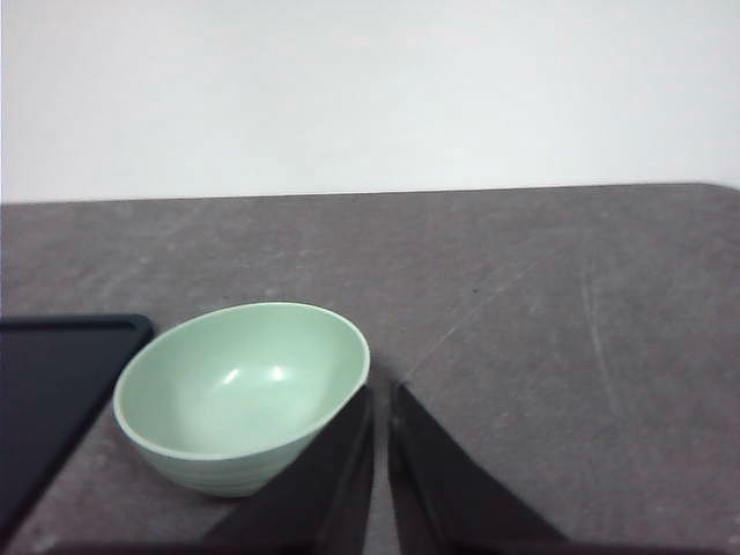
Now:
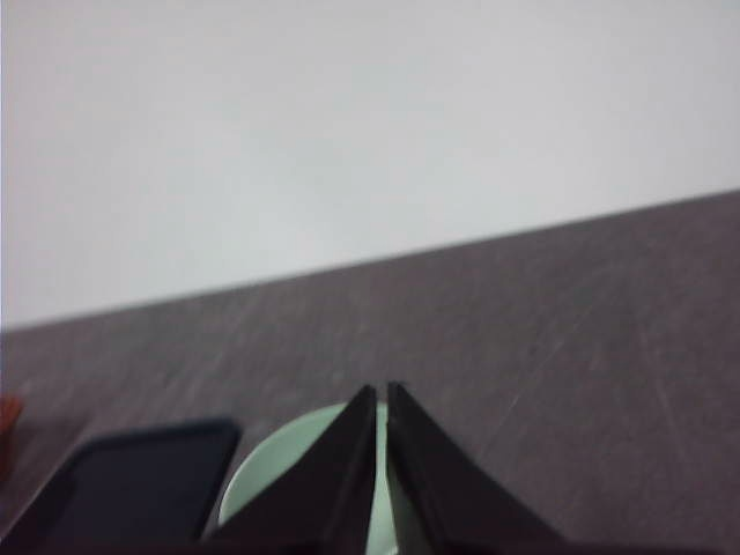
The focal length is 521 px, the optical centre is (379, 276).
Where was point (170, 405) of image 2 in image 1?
[81, 297]
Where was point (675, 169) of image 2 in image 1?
[637, 150]
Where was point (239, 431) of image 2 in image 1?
[154, 330]
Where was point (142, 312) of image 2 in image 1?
[66, 211]
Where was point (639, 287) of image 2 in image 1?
[587, 249]
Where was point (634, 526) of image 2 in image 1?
[554, 449]
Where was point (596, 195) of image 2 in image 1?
[557, 164]
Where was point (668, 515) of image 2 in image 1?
[590, 443]
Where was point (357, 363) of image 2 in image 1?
[294, 282]
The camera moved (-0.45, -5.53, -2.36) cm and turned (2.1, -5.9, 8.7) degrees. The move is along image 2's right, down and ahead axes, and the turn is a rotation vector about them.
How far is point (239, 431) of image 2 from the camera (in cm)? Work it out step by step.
In image 1: (154, 330)
Lens distortion: small
Without the rotation = (154, 330) rotated by (-2.1, 5.9, -8.7) degrees = (226, 375)
Parallax in y = 375 - 431 = -56 px
Pixels from centre = 375 - 276 = 99 px
Depth = (focal length * move down - pixels from centre * move ahead) / parallax = (521 * (-5.53) - 99 * (-2.36)) / (-56) = (-2881.13 - (-233.64)) / (-56) = -2647.49 / (-56) = 47.3 cm
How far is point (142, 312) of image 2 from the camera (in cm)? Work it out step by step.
In image 1: (66, 211)
Lens distortion: small
Without the rotation = (66, 211) rotated by (-2.1, 5.9, -8.7) degrees = (131, 275)
Parallax in y = 275 - 312 = -37 px
Pixels from centre = 275 - 276 = -1 px
Depth = (focal length * move down - pixels from centre * move ahead) / parallax = (521 * (-5.53) - (-1) * (-2.36)) / (-37) = (-2881.13 - 2.36) / (-37) = -2883.49 / (-37) = 77.9 cm
